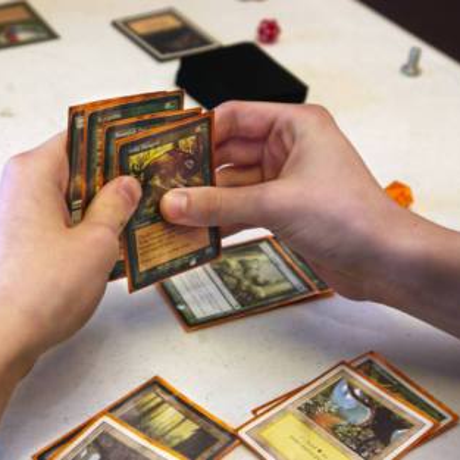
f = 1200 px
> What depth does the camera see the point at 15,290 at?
543 millimeters
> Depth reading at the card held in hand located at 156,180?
616 millimeters
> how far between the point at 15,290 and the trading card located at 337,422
174 millimeters
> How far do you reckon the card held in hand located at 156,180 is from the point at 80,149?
43 millimeters
